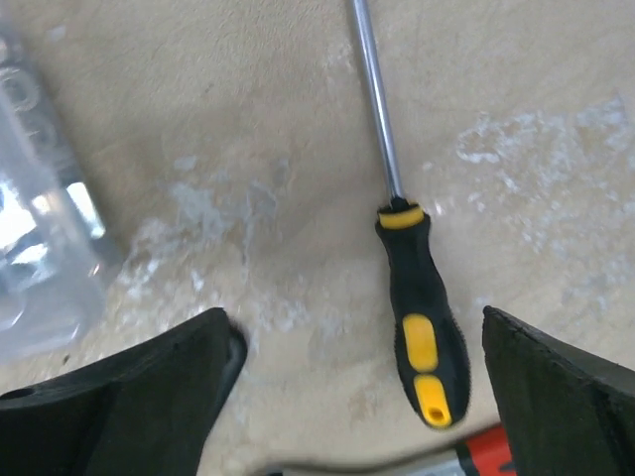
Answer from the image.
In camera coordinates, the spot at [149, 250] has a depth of 0.17 m.
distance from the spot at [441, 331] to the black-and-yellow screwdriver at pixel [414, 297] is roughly 0.02 m
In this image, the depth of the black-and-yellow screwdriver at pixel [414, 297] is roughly 0.16 m.
